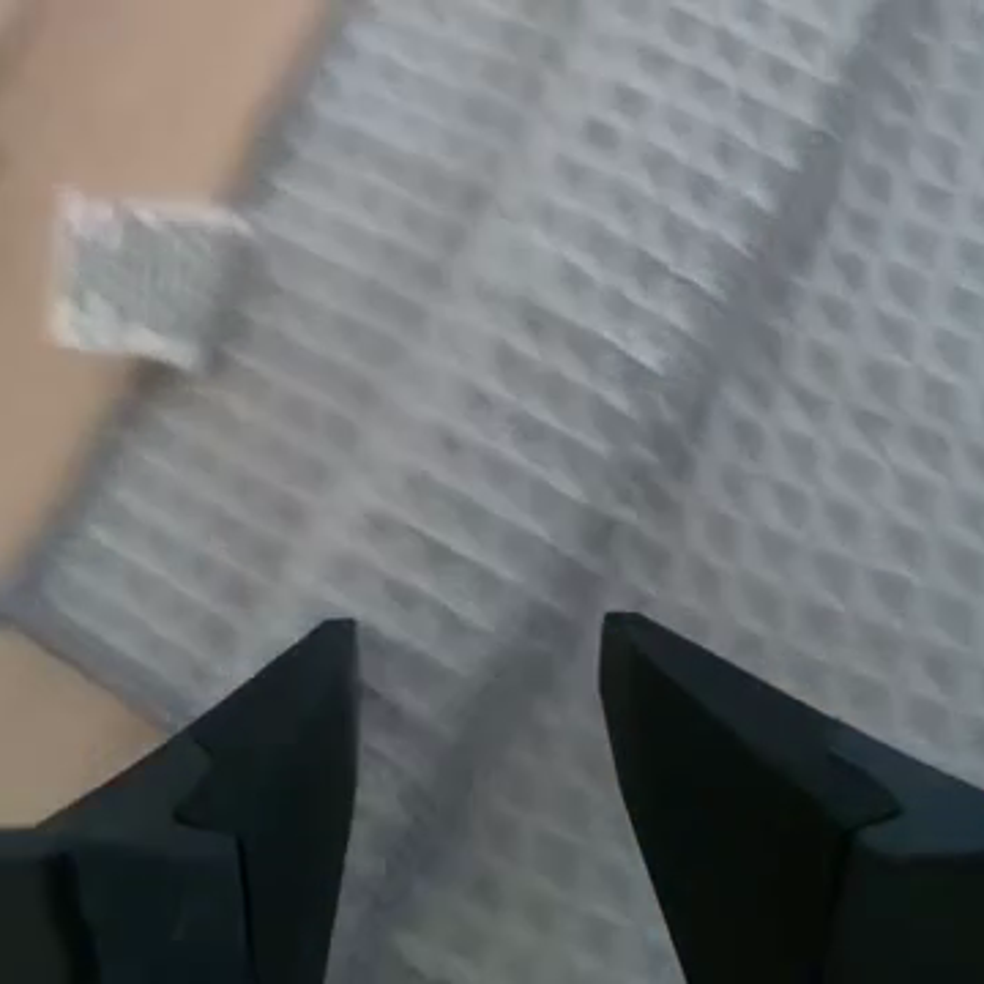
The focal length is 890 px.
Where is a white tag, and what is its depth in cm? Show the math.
Location: (140, 274)
Endpoints: (136, 356), (156, 201)
Apparent size = sqrt((156 - 136)^2 + (356 - 201)^2) = 156 px
True size: about 2.6 cm
Depth = focal length * true size / apparent size = 890 * 2.6 / 156 = 14.8 cm
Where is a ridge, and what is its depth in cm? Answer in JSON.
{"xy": [474, 739], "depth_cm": 12.0}
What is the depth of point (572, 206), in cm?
13.0
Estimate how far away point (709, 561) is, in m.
0.119
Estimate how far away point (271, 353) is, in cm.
13.3
